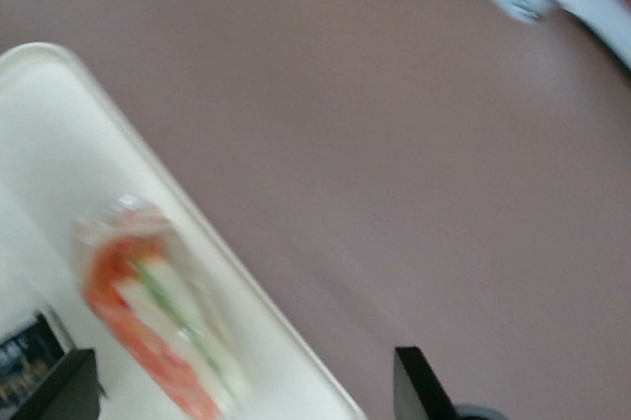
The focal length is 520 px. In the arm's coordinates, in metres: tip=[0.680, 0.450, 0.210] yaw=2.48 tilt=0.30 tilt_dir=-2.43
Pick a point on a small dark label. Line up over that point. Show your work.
Small dark label: pixel (17, 356)
Where the gripper would land: (254, 302)
Gap right in the picture ≈ -0.147 m
Gap up in the picture ≈ -0.028 m
Picture right, in the arm's axes = (cos(yaw), sin(yaw)) = (cos(2.48), sin(2.48)) = (-0.789, 0.614)
Picture up, in the arm's axes = (-sin(yaw), cos(yaw)) = (-0.614, -0.789)
Move = gap right * picture right + gap up * picture up = -0.147 * (-0.789, 0.614) + (-0.028) * (-0.614, -0.789) = (0.133, -0.068) m
Target = tip + move = (0.680, 0.450) + (0.133, -0.068) = (0.813, 0.382) m
Length of the move = sqrt(0.133^2 + (-0.068)^2) = 0.149 m
Already lined up (within 0.02 m)? 0.149 >= 0.02, so no
